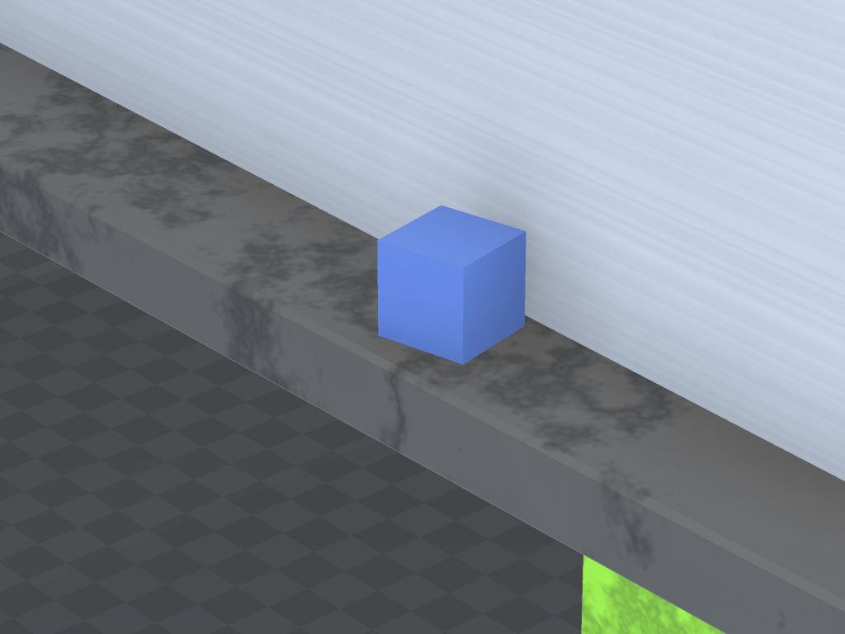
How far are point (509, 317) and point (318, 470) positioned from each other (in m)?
1.468

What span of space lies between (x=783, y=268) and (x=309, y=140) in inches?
8.72

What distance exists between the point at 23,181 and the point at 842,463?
13.24 inches

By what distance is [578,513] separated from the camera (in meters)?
0.817

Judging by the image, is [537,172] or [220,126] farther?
[220,126]

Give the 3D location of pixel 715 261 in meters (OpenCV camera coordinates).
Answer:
(0.084, -0.016, 0.818)

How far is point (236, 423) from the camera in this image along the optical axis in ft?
7.908

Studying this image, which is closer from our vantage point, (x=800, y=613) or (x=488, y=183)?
(x=800, y=613)

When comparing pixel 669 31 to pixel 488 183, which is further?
pixel 488 183

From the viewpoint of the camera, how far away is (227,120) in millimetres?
999

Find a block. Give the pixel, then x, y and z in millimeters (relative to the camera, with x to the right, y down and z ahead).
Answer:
(451, 283), at (9, -10, 857)

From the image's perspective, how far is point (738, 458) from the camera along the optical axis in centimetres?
81.4

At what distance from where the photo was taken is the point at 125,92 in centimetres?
104.7

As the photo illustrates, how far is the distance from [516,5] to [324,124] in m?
0.118

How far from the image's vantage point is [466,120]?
891 mm

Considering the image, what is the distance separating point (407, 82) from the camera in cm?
90.9

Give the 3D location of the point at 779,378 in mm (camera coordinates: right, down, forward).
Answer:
(102, 18, 811)

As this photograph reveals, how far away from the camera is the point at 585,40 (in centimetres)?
83.5
